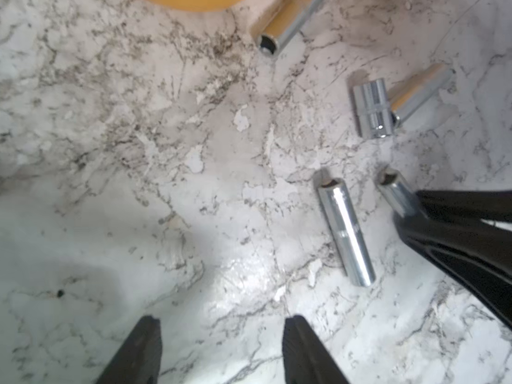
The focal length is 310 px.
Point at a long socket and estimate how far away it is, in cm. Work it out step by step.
Pixel: (335, 200)
Edge pixels: (328, 180), (364, 286)
Size in pixels = sqrt((364 - 328)**2 + (286 - 180)**2) = 112 px
Physical size ~ 4.8 cm
Distance from the camera = focal length * physical size / size in pixels = 310 * 4.8 / 112 = 13.3 cm
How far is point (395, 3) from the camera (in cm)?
15.6
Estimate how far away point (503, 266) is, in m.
0.11
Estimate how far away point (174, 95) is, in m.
0.11
